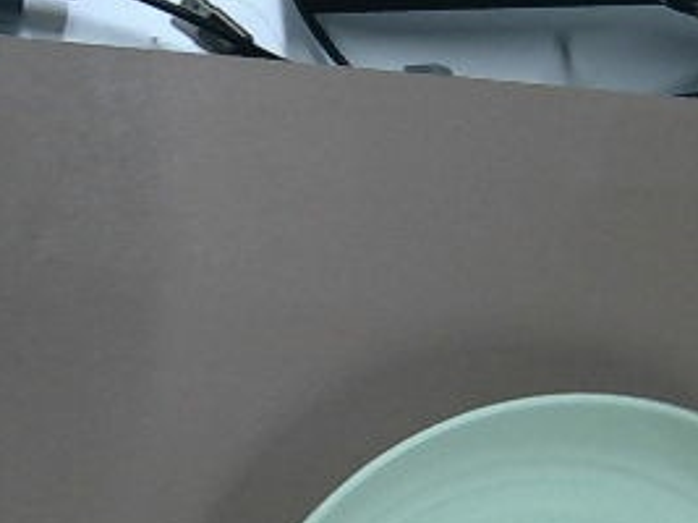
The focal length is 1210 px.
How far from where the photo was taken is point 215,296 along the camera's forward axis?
0.35m

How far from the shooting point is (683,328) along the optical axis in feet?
1.30

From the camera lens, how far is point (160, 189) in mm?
352

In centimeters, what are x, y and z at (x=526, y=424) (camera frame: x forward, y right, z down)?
(34.6, 5.0, 4.6)

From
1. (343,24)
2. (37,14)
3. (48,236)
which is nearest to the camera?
(48,236)

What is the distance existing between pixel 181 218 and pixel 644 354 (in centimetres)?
15.1

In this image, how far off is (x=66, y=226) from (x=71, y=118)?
3.2cm

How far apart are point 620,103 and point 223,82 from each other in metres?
0.13

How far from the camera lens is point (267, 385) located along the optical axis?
34.8 centimetres

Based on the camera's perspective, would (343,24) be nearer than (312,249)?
No

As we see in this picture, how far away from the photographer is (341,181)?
37.0cm

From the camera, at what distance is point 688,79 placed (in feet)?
1.77

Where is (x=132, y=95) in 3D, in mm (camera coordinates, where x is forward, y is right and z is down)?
(356, -64, -49)

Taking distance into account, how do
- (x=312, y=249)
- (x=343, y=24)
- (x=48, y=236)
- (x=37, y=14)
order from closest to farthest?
1. (x=48, y=236)
2. (x=312, y=249)
3. (x=37, y=14)
4. (x=343, y=24)

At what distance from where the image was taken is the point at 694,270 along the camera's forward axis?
15.85 inches

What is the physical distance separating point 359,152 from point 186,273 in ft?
0.22

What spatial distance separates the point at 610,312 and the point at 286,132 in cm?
11.6

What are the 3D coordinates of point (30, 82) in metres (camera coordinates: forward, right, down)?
(0.347, -0.092, -0.052)

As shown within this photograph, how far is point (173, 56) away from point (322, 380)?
0.349 feet

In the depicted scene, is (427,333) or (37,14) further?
(37,14)

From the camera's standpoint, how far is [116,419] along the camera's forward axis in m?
0.33

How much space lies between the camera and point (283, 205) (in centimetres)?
36.3

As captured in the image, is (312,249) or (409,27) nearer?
(312,249)
